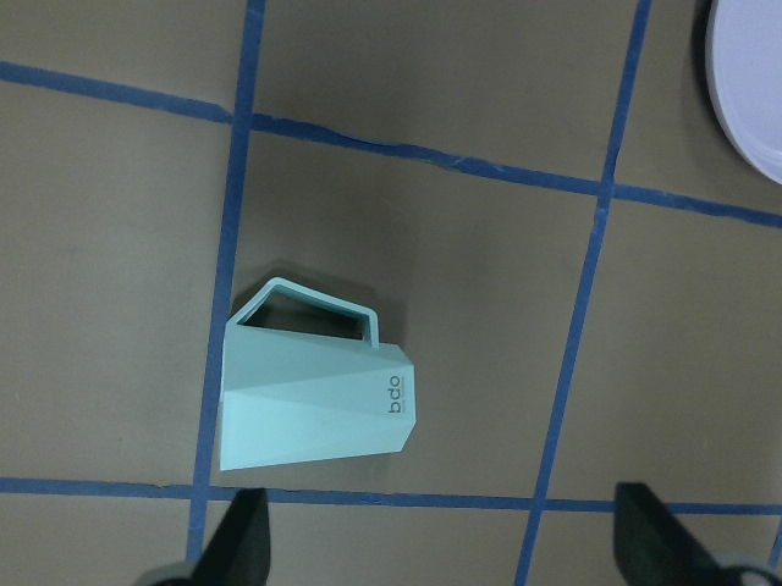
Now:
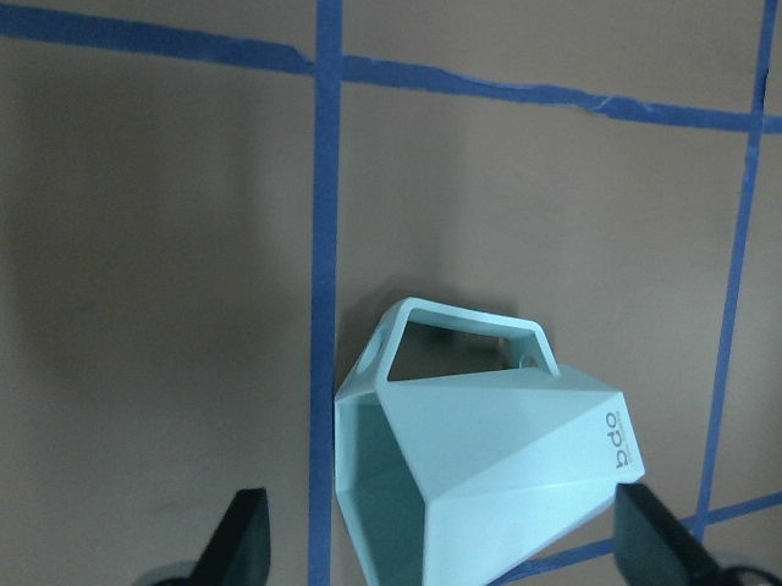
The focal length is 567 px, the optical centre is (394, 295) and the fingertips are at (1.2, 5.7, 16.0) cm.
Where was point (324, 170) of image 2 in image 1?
[233, 187]
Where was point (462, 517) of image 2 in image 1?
[254, 409]
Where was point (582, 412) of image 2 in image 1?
[369, 369]
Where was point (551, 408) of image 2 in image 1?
[342, 361]
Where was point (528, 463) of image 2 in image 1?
[311, 390]
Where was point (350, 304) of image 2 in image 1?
[243, 275]
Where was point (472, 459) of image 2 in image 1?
[269, 377]
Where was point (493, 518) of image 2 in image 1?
[277, 416]
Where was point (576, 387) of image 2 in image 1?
[378, 356]
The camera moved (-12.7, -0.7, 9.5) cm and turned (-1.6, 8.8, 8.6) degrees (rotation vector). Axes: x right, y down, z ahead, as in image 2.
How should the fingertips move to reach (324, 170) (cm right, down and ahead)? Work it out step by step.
In image 1: (233, 187)
Lens distortion: small
With the camera's turn undone = (233, 187) rotated by (1.6, -8.8, -8.6) degrees = (116, 197)
Parallax in x = 116 - 324 = -208 px
Pixels from centre = 116 - 394 = -278 px
Depth = (focal length * move right - pixels from centre * move ahead) / parallax = (567 * (-12.7) - (-278) * 9.5) / (-208) = (-7200.9 - (-2641)) / (-208) = -4559.9 / (-208) = 21.9 cm
Right of the camera = (x - centre x) * depth / focal length = (324 - 394) * 21.9 / 567 = -2.7 cm
Down from the camera = (y - centre y) * depth / focal length = (170 - 295) * 21.9 / 567 = -4.8 cm
Offset = (right, down, depth) - fingertips = (-2.7, -4.8, 21.9) - (1.2, 5.7, 16.0) = (-3.9, -10.5, 5.9) cm
Would the fingertips close on that exact spot? no
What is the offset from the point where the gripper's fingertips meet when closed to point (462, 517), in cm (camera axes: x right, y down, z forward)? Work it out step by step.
In image 1: (254, 409)
Lens distortion: small
With the camera's turn undone = (254, 409) rotated by (1.6, -8.8, -8.6) degrees = (177, 425)
Parallax in x = 177 - 462 = -285 px
Pixels from centre = 177 - 394 = -217 px
Depth = (focal length * move right - pixels from centre * move ahead) / parallax = (567 * (-12.7) - (-217) * 9.5) / (-285) = (-7200.9 - (-2061.5)) / (-285) = -5139.4 / (-285) = 18.0 cm
Right of the camera = (x - centre x) * depth / focal length = (462 - 394) * 18.0 / 567 = 2.2 cm
Down from the camera = (y - centre y) * depth / focal length = (517 - 295) * 18.0 / 567 = 7.0 cm
Offset = (right, down, depth) - fingertips = (2.2, 7.0, 18.0) - (1.2, 5.7, 16.0) = (1.0, 1.3, 2.0) cm
Would the fingertips close on that exact spot? no
